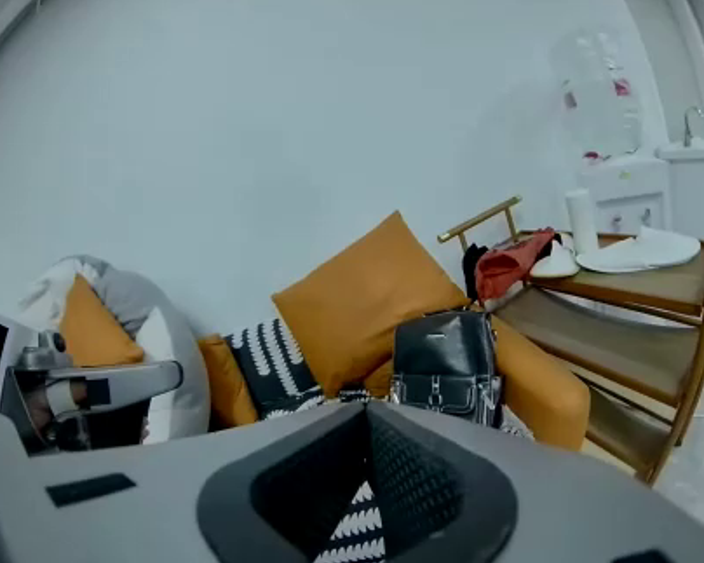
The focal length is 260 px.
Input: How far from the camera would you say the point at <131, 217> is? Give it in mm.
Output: 819
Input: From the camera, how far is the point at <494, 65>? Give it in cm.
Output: 75.9
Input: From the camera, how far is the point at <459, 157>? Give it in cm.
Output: 84.8
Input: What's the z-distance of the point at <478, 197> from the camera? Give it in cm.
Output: 88.7
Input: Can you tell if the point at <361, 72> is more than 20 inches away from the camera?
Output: Yes
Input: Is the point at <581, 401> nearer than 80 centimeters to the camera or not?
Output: Yes
